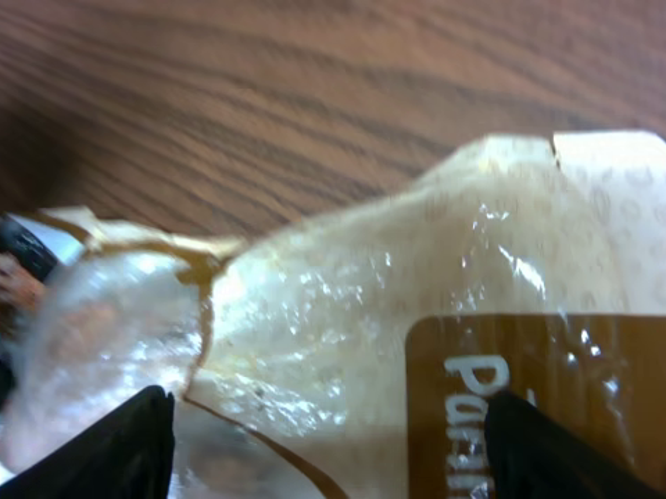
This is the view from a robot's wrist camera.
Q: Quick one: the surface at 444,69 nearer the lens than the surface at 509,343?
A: No.
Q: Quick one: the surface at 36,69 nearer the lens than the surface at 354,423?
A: No.
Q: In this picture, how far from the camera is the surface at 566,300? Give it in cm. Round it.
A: ~11 cm.
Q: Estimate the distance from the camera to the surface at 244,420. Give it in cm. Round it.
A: ~12 cm.
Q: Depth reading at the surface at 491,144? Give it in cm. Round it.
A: ~12 cm.
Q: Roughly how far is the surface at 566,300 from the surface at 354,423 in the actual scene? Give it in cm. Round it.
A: ~6 cm.
